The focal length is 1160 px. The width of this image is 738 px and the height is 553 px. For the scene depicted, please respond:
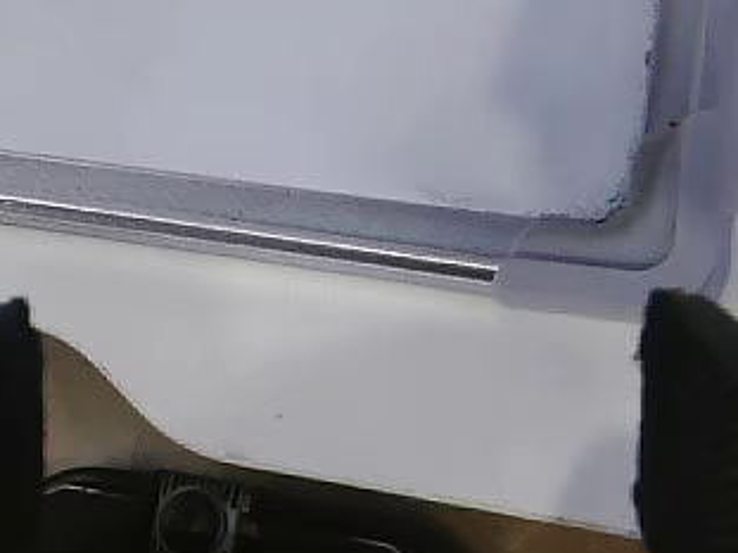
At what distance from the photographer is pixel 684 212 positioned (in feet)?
0.868

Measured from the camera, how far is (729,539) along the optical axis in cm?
10.1

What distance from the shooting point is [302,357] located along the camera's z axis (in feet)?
0.963

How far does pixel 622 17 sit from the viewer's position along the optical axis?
0.926 feet

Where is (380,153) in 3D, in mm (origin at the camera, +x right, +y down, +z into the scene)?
(3, -31, 288)

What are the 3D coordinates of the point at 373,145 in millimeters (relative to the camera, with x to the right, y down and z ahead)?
(1, -32, 289)

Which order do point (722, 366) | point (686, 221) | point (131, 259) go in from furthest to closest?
point (131, 259) > point (686, 221) > point (722, 366)

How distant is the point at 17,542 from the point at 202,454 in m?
0.182

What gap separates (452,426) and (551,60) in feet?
0.301

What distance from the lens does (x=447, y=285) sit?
0.279 metres

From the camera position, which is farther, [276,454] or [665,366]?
[276,454]

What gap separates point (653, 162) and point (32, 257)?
0.162 metres

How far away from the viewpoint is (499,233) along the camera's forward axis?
275 millimetres

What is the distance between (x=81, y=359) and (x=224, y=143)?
73 mm

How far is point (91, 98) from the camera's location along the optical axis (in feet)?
1.007

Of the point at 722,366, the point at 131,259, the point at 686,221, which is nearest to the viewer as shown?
the point at 722,366

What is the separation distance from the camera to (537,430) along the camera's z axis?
0.919 feet

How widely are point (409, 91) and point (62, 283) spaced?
0.343 feet

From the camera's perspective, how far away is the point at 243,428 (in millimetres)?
294

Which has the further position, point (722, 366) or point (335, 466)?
point (335, 466)

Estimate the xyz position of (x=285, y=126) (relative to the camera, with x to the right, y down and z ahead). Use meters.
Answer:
(-0.021, -0.038, 0.295)

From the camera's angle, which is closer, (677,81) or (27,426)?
(27,426)
